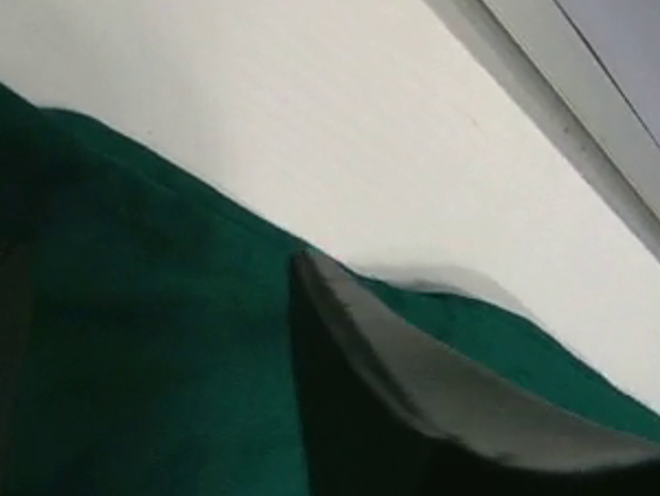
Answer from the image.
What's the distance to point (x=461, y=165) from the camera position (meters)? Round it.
The camera is 0.24 m from point (x=461, y=165).
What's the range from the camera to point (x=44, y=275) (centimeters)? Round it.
Around 15 cm.
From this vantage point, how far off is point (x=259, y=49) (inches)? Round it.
Close to 7 in.
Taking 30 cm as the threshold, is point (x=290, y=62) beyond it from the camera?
no
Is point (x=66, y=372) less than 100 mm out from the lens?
no
